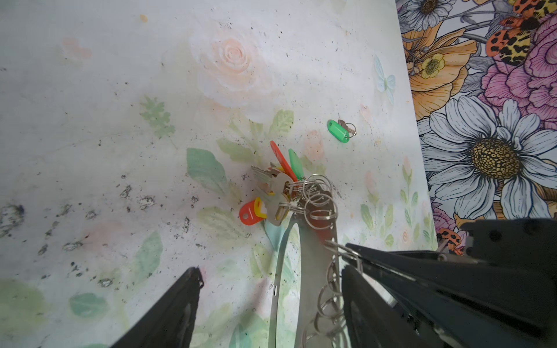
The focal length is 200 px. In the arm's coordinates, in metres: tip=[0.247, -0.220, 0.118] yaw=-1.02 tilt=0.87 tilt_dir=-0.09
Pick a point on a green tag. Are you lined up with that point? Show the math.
Green tag: pixel (339, 130)
Going straight down, the gripper lands at: (201, 246)
Gap right in the image ≈ 0.207 m
Gap up in the image ≈ 0.148 m
Image right, in the arm's axes = (cos(yaw), sin(yaw)) = (cos(-1.02), sin(-1.02)) = (0.523, -0.852)
Image up, in the arm's axes = (-sin(yaw), cos(yaw)) = (0.852, 0.523)
Move = gap right × image right + gap up × image up = 0.207 × (0.523, -0.852) + 0.148 × (0.852, 0.523) = (0.234, -0.099) m
Goal = tip + move = (0.247, -0.220) + (0.234, -0.099) = (0.481, -0.319) m
Distance to move = √(0.234² + (-0.099)²) = 0.254 m
Lined up (within 0.02 m)? 0.254 ≥ 0.02, so no
